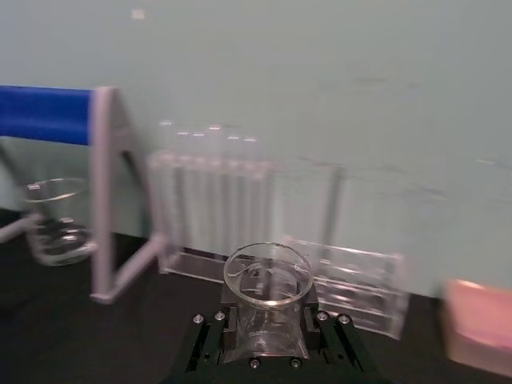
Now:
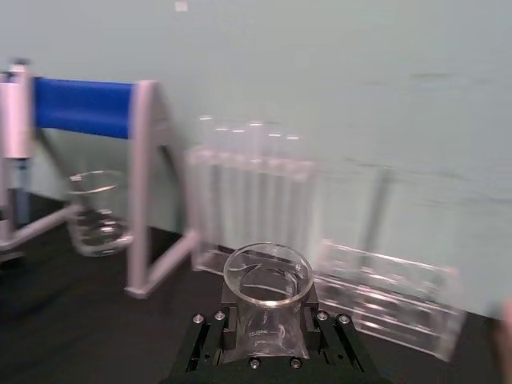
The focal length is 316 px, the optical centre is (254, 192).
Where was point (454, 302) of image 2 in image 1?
[401, 286]
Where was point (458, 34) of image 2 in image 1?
[392, 44]
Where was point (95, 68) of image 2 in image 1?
[51, 74]
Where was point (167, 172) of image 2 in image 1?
[130, 177]
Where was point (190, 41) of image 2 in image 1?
[148, 48]
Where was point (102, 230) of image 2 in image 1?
[64, 238]
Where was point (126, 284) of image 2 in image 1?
[91, 291]
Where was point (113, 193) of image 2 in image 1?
[74, 200]
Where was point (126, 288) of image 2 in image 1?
[92, 295]
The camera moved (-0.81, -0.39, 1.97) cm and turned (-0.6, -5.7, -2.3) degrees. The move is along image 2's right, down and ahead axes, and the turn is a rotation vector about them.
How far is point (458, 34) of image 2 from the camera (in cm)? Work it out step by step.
Same point in image 1: (392, 44)
Lens distortion: small
With the camera's turn undone = (392, 44) rotated by (0.6, 5.7, 2.3) degrees = (438, 39)
Disparity in x = 438 - 458 = -20 px
Pixels from centre = 438 - 254 = 184 px
Depth = (focal length · move right - pixels from centre · move ahead) / disparity = (316 · (-0.81) - 184 · 1.97) / (-20) = (-255.96 - 362.48) / (-20) = -618.44 / (-20) = 30.9 cm
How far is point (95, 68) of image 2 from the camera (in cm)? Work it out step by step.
Same point in image 1: (51, 74)
Lens distortion: small
With the camera's turn undone = (51, 74) rotated by (0.6, 5.7, 2.3) degrees = (97, 70)
Disparity in x = 97 - 95 = 2 px, too small to triangulate
Estimated depth ≈ 50.4 cm
